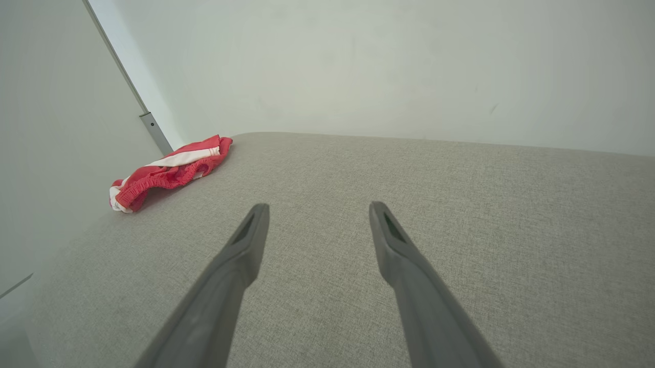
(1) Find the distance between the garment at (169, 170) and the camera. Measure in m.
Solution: 0.399 m.
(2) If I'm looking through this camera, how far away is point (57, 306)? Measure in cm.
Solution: 26.9 cm.
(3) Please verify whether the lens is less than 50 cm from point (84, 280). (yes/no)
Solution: Yes.
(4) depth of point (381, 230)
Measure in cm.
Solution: 9.3 cm.
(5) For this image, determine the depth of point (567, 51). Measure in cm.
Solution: 35.4 cm.
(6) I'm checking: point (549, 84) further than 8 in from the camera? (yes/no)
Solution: Yes.
